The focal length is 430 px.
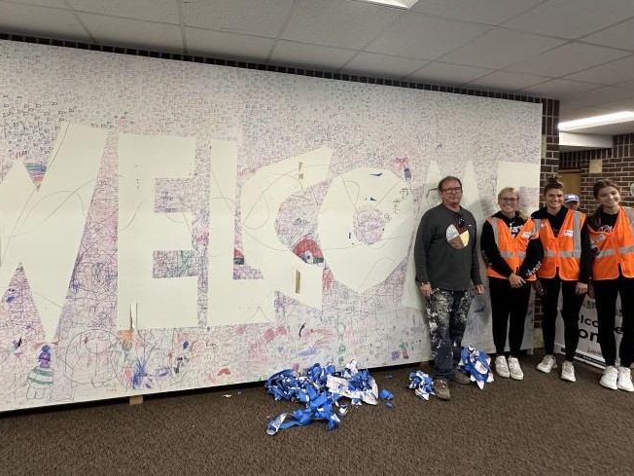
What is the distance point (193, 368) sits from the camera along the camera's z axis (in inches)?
111

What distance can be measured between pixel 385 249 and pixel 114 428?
7.04 ft

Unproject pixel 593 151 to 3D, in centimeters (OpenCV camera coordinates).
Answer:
(403, -126, 637)

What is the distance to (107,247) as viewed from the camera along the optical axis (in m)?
2.60

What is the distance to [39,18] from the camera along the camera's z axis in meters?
2.23

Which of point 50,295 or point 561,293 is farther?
point 561,293

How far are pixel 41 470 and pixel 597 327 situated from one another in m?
4.03

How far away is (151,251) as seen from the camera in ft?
8.82

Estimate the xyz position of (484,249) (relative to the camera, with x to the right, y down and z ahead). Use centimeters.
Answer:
(131, 9, 340)

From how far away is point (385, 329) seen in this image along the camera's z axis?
3301 millimetres

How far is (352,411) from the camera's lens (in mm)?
2746

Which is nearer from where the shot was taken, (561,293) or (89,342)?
(89,342)

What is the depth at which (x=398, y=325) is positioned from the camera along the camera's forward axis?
3.34 m

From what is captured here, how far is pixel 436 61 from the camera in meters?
2.88

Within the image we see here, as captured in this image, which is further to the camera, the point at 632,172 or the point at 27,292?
the point at 632,172

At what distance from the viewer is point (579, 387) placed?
319 cm

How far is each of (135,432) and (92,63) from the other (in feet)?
7.17

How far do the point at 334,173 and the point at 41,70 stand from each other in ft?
6.28

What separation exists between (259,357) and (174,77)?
1.94 metres

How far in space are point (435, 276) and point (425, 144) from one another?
1023 millimetres

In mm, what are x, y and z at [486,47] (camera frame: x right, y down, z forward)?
(1027, -1156, 2624)

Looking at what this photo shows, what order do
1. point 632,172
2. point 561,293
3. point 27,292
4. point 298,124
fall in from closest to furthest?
point 27,292 < point 298,124 < point 561,293 < point 632,172

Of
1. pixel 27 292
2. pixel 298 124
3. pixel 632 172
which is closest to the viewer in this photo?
pixel 27 292
